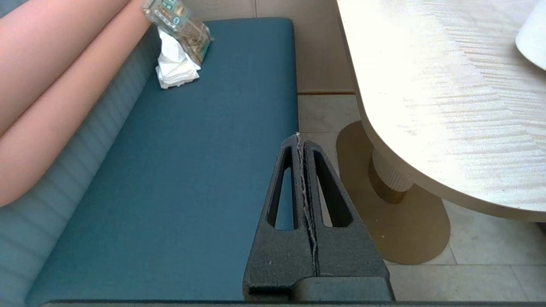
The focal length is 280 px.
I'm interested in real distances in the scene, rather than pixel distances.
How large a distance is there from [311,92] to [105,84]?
1.189 m

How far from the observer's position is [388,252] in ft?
3.172

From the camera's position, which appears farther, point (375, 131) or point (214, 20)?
point (214, 20)

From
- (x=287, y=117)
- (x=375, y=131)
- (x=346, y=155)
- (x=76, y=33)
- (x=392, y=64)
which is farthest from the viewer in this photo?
(x=346, y=155)

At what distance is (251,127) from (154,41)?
0.551 metres

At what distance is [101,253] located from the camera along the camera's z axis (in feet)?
1.872

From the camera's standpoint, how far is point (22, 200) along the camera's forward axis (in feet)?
1.706

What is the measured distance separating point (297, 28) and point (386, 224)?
998mm

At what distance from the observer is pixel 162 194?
655 mm

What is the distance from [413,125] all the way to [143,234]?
1.809 feet

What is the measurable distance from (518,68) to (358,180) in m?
0.770

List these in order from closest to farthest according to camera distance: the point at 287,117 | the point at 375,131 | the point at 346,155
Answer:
the point at 375,131, the point at 287,117, the point at 346,155

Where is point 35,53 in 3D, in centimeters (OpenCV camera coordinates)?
(-43.9, -19.4, 51.4)

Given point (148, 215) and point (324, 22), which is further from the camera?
point (324, 22)

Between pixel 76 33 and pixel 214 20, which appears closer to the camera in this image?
pixel 76 33

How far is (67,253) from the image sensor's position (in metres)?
0.574

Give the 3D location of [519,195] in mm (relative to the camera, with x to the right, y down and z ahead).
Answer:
(257, 39, 288)

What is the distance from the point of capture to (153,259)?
0.556 meters

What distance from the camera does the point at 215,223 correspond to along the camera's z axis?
0.600 meters

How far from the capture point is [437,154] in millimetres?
323

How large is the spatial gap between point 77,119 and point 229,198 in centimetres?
36.1

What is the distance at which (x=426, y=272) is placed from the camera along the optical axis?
94.3 cm

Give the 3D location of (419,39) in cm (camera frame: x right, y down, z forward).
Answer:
(26.5, -21.3, 49.9)
